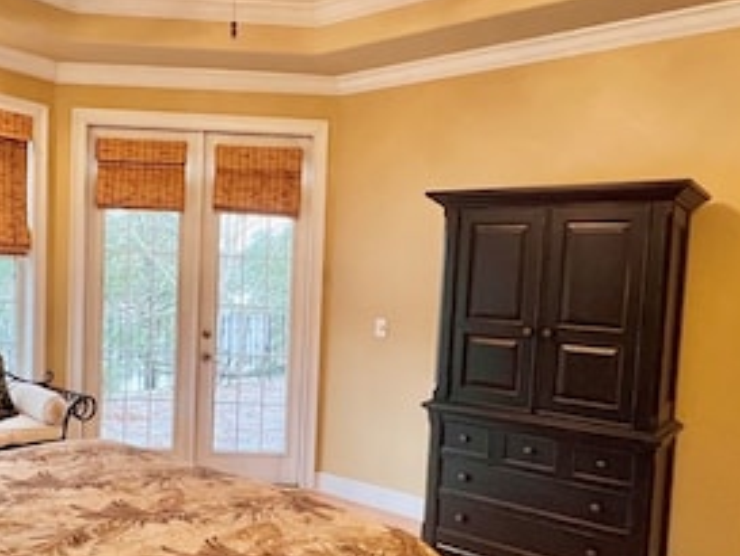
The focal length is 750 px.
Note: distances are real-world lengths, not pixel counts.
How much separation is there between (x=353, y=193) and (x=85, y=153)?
1666mm

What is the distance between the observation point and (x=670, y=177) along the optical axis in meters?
3.72

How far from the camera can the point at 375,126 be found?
4632mm

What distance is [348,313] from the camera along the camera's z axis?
15.4 ft

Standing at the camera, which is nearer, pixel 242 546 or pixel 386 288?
pixel 242 546

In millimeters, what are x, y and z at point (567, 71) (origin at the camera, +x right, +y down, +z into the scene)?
(955, -1020, 4011)

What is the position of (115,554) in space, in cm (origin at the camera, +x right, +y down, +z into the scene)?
(-60, 65, 166)

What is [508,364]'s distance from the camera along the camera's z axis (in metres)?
3.51

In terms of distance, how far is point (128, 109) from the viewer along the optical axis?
14.7 ft

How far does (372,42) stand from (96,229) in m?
1.97

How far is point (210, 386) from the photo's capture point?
4.62 m

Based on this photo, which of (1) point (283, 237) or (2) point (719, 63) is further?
(1) point (283, 237)

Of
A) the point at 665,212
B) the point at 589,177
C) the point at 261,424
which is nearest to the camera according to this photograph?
the point at 665,212

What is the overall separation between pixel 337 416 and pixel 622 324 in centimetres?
204

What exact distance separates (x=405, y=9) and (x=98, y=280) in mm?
2351

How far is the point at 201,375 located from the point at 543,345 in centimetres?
220

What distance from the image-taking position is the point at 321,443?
4.75 metres

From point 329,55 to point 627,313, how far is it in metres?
2.12

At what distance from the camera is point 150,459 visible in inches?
101

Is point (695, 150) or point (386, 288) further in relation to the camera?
point (386, 288)

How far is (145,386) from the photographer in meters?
4.53

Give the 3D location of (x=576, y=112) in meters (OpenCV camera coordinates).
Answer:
(0.99, -0.81, 3.99)

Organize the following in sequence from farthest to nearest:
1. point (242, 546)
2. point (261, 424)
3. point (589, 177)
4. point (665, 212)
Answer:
1. point (261, 424)
2. point (589, 177)
3. point (665, 212)
4. point (242, 546)
